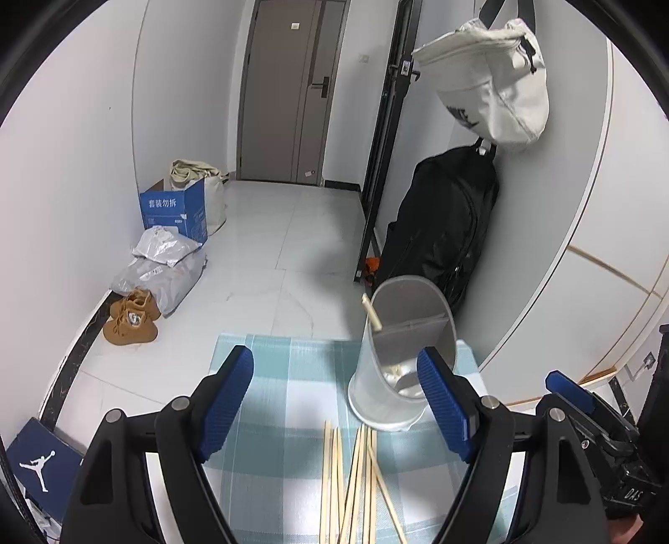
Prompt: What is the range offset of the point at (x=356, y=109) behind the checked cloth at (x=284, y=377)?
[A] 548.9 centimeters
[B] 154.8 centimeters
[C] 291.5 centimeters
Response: [B]

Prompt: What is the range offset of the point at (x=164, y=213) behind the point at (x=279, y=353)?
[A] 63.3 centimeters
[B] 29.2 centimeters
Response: [A]

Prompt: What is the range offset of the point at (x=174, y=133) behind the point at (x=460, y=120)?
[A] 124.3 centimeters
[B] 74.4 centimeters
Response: [B]

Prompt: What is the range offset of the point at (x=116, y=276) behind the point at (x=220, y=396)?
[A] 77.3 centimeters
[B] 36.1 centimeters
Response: [A]

